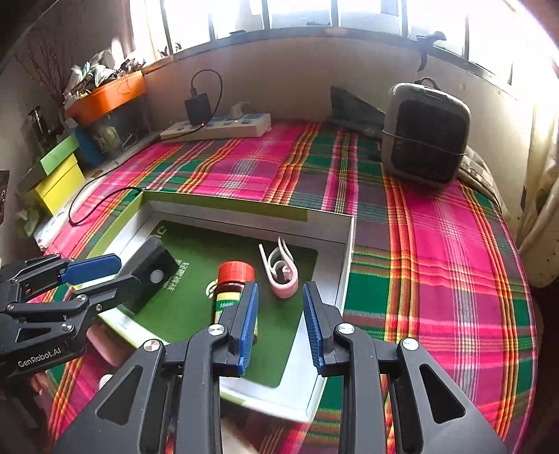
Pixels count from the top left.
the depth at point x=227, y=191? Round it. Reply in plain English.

The depth is 26cm.

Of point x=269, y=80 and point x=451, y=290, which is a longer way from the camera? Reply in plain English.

Probably point x=269, y=80.

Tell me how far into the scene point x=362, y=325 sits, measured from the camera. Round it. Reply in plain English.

The depth is 14cm.

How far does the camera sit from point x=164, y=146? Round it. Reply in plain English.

41cm or so.

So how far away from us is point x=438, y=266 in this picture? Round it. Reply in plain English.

Close to 16cm.

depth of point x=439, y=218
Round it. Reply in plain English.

Roughly 20cm from the viewpoint.

